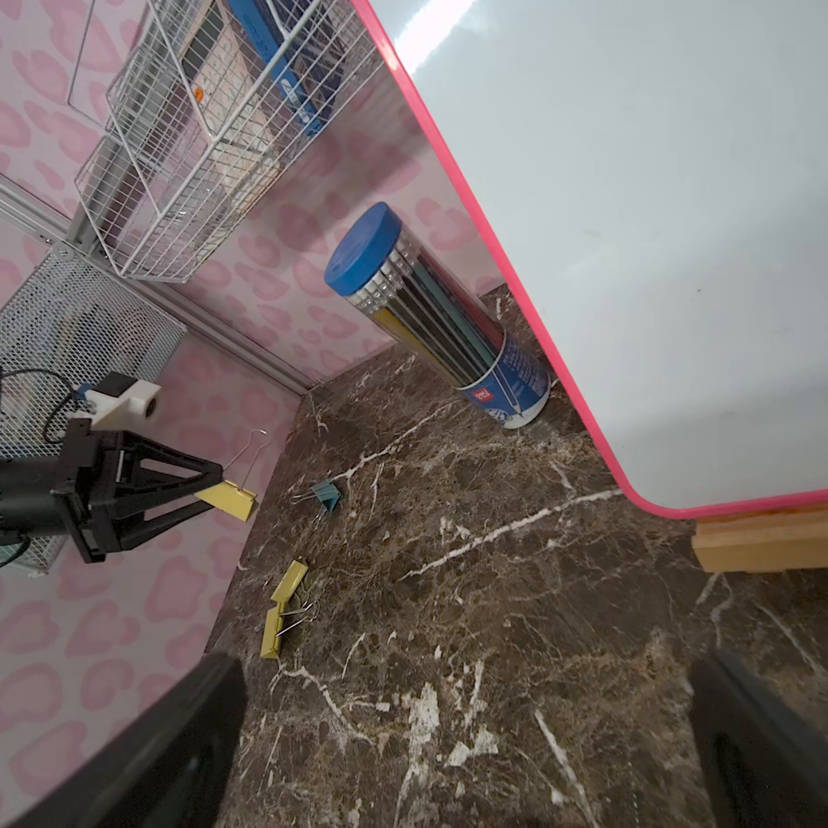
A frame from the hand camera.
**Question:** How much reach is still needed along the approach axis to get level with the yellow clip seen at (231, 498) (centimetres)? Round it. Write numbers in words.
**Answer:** twenty-seven centimetres

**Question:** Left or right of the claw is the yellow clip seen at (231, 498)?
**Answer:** left

